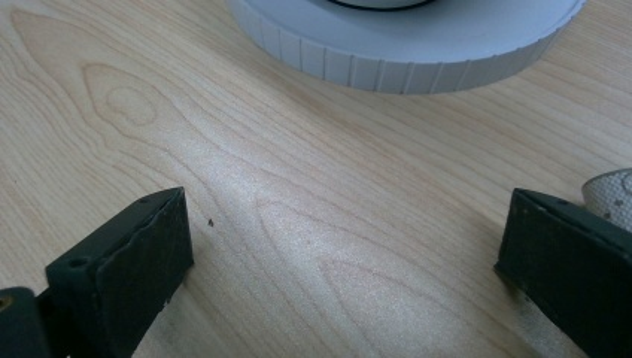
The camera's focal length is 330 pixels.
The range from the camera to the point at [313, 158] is 11 centimeters.
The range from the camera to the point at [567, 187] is 11 centimeters.
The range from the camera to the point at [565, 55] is 13 centimeters.
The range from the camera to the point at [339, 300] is 9 centimeters.
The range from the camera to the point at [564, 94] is 12 centimeters.
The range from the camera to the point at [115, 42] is 14 centimeters.
